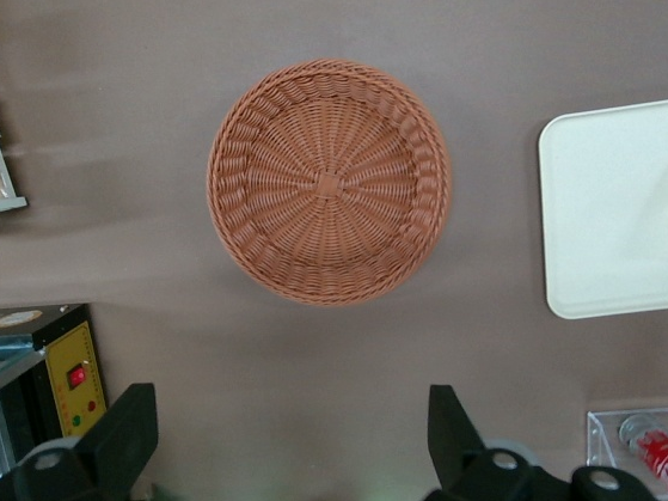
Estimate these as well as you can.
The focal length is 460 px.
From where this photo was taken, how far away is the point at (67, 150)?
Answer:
~616 mm.
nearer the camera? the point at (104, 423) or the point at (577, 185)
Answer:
The point at (104, 423).
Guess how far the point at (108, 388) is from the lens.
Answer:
~689 mm.
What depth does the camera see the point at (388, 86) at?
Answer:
~520 mm.
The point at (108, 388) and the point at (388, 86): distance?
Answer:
~583 mm.
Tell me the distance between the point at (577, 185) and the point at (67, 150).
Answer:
~672 mm.
